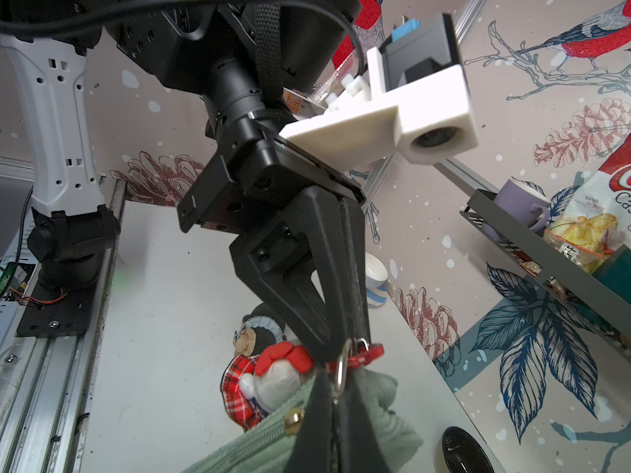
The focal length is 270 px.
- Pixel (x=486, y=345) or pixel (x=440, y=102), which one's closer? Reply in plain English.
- The closer one is pixel (x=440, y=102).
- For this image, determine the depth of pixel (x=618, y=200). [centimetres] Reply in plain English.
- I'd say 39.5 centimetres.
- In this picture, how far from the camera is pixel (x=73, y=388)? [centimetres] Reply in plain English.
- 37.6 centimetres or so.
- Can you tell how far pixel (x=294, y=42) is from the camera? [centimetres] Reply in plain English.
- 15.7 centimetres from the camera.
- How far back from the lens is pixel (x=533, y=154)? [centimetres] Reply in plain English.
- Around 59.3 centimetres.
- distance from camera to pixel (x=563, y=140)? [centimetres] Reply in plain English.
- The camera is 54.9 centimetres from pixel (x=563, y=140).
